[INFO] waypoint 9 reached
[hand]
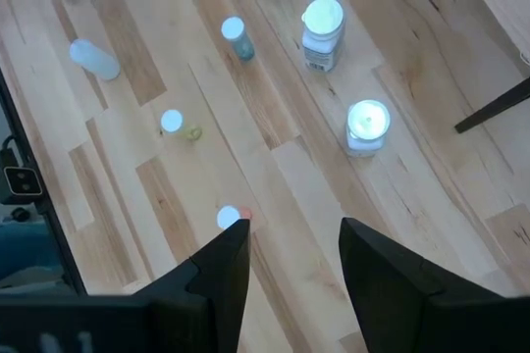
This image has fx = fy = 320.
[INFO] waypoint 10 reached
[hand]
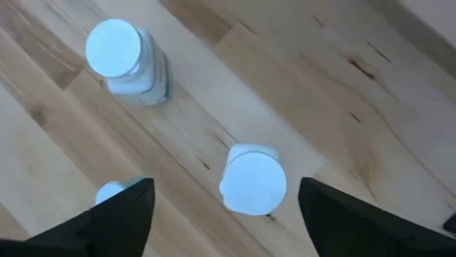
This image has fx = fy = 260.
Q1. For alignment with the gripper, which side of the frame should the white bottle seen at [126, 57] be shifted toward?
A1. right

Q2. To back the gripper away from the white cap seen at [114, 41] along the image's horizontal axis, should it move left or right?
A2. right

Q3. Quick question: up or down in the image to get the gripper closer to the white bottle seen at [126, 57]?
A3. up

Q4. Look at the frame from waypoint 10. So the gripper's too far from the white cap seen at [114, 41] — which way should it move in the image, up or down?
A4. up

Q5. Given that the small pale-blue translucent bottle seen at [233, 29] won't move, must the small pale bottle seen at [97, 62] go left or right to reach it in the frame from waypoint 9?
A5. right

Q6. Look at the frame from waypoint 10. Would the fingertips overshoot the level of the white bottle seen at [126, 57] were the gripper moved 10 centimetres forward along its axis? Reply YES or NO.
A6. YES

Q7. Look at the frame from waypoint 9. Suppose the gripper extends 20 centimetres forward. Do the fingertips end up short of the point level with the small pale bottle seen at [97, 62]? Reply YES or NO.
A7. YES

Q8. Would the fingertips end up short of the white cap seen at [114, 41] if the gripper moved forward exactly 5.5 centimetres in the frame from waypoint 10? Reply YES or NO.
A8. YES

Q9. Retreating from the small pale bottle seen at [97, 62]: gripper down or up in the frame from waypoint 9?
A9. down

